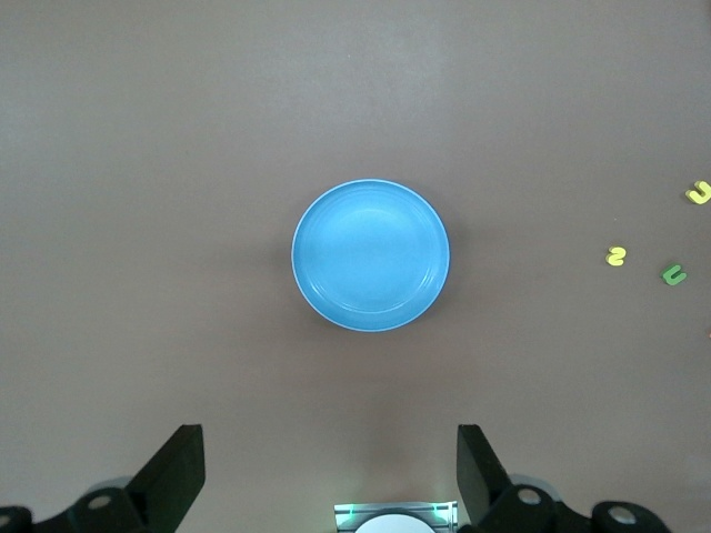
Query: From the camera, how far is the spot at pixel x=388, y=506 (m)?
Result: 0.672
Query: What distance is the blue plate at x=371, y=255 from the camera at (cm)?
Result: 55.7
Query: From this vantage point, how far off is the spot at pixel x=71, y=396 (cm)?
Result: 63.6
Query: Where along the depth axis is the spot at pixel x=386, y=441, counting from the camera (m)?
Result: 0.642
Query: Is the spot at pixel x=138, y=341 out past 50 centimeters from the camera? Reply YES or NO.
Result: YES
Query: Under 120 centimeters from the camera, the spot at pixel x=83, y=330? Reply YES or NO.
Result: YES
